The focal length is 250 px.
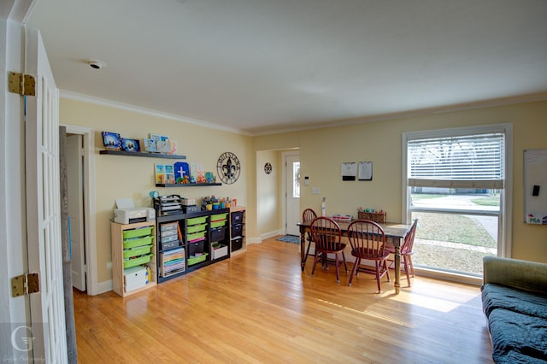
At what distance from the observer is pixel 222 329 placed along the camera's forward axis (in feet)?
8.00

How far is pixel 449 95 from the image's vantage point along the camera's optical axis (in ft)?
9.82

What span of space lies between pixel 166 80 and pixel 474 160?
157 inches

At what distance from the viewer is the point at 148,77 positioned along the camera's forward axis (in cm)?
246

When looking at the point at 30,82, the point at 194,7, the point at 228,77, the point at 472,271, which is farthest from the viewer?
the point at 472,271

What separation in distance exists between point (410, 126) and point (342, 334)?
10.1ft

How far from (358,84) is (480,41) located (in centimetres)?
103

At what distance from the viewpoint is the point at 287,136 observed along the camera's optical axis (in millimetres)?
5098

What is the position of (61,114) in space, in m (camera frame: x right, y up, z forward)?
(-2.44, 0.77, 2.88)

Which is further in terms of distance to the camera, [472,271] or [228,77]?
[472,271]

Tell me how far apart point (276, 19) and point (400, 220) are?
3.43 m

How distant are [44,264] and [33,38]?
98cm

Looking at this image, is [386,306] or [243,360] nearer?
[243,360]

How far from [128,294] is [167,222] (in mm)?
1004

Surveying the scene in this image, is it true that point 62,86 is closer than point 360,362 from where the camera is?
No

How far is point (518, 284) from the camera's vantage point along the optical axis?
7.71 feet

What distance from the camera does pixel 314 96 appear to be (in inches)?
121

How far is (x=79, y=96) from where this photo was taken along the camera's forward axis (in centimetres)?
299

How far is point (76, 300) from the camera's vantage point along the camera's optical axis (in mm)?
3008

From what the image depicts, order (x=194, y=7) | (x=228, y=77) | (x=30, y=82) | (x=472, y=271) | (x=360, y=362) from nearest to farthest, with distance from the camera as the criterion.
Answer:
(x=30, y=82) → (x=194, y=7) → (x=360, y=362) → (x=228, y=77) → (x=472, y=271)

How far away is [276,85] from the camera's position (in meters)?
2.68

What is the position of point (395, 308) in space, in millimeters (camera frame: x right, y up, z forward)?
(1369, -1417, 2816)

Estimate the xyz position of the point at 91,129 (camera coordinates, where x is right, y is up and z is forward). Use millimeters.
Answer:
(-2255, 653, 3111)
